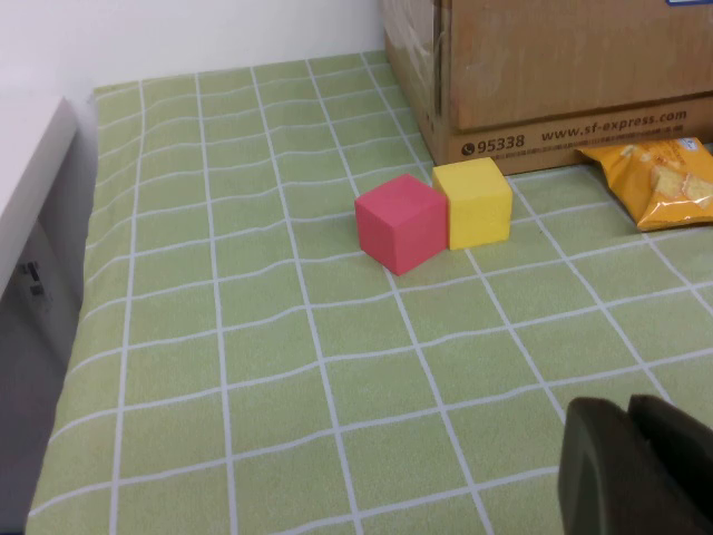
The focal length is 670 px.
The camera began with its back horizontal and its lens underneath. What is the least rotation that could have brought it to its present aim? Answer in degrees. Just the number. 50
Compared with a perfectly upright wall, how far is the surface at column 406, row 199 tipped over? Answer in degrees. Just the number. 87
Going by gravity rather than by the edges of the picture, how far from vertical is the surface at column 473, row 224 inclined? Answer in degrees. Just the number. 1
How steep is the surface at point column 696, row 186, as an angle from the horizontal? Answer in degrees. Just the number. 20
